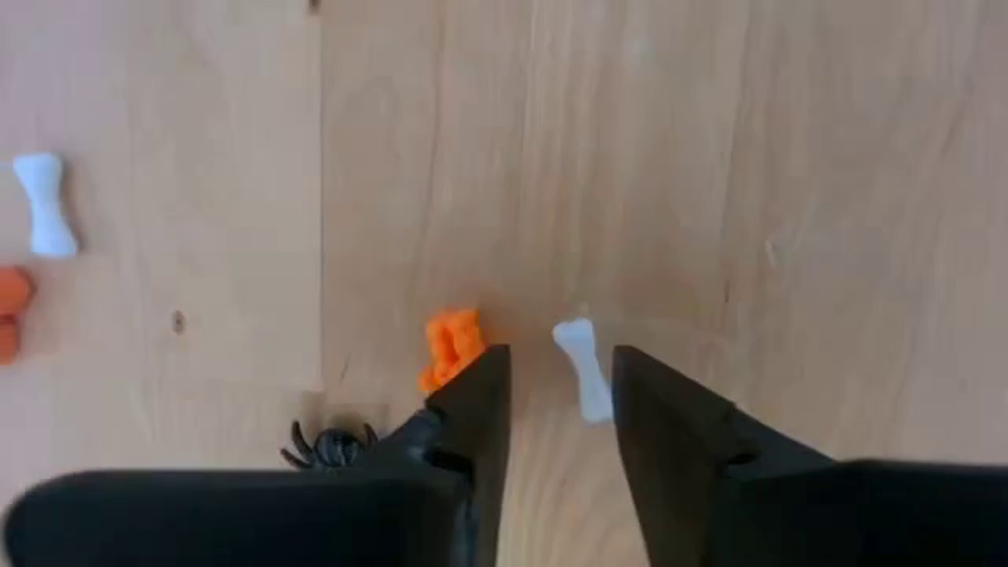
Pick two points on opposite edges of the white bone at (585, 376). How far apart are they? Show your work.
True size ≈ 2.2 cm
Edges: (571, 322), (598, 421)
Size in the image = √((598 − 571)² + (421 − 322)²) = 103 px
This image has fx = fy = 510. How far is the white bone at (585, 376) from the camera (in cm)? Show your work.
Depth = focal length × true size / size in the image = 510 × 2.2 / 103 = 10.9 cm
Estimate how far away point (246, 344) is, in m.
0.109
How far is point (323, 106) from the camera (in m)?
0.101
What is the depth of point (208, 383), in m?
0.111
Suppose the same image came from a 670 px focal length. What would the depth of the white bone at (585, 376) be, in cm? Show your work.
Depth = focal length × true size / size in the image = 670 × 2.2 / 103 = 14.3 cm
